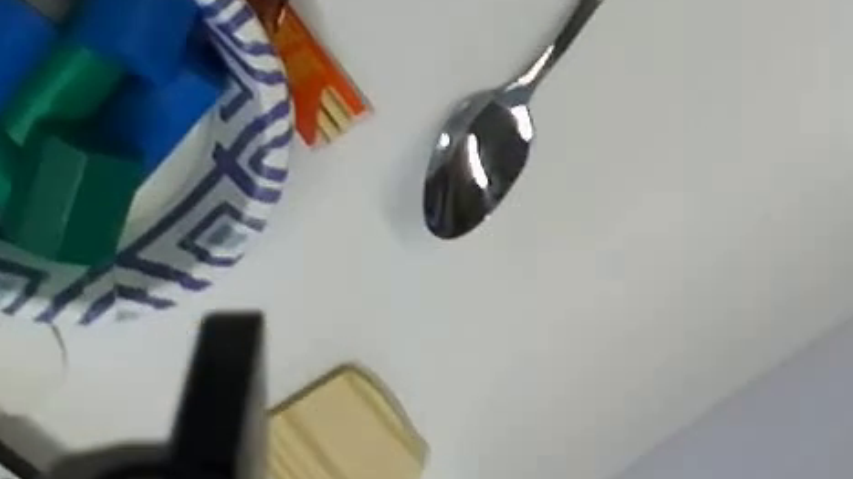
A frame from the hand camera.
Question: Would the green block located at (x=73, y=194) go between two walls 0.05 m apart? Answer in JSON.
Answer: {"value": true}

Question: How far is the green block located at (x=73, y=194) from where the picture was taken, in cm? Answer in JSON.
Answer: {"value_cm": 45.3}

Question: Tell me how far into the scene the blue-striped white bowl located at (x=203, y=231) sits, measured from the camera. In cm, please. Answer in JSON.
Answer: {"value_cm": 50.0}

